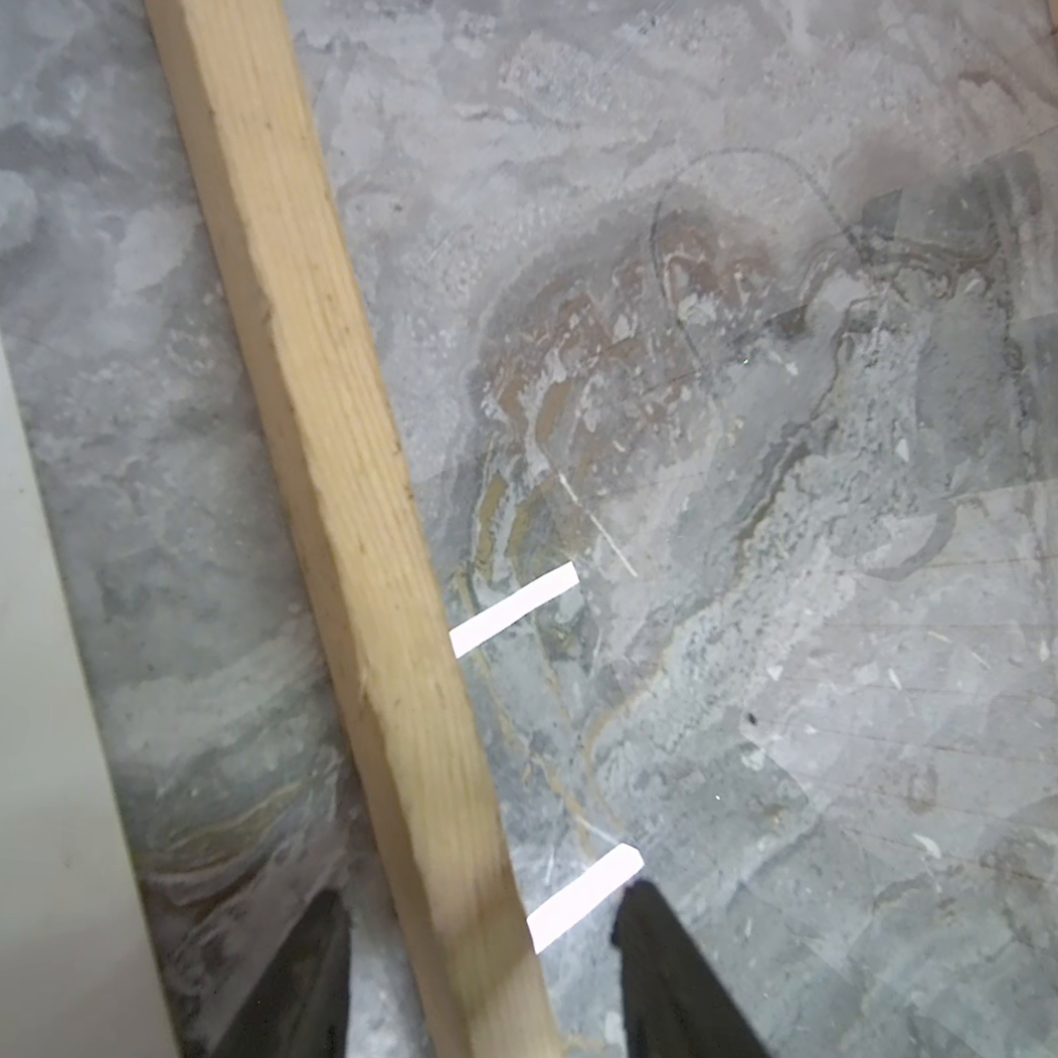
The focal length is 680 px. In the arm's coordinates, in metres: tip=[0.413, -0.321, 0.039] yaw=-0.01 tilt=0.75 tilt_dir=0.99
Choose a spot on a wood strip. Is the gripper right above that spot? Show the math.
Wood strip: pixel (217, 18)
Spot straight below the gripper: (452, 910)
Error right in the image ≈ -0.038 m
Error up in the image ≈ 0.121 m
Image right, in the arm's axes = (cos(yaw), sin(yaw)) = (cos(-0.01), sin(-0.01)) = (1.000, -0.010)
Image up, in the arm's axes = (-sin(yaw), cos(yaw)) = (0.010, 1.000)
Move = error right × image right + error up × image up = -0.038 × (1.000, -0.010) + 0.121 × (0.010, 1.000) = (-0.037, 0.121) m
Goal = tip + move = (0.413, -0.321) + (-0.037, 0.121) = (0.376, -0.200) m
Length of the move = √((-0.037)² + 0.121²) = 0.127 m
Lined up (within 0.02 m)? 0.127 ≥ 0.02, so no
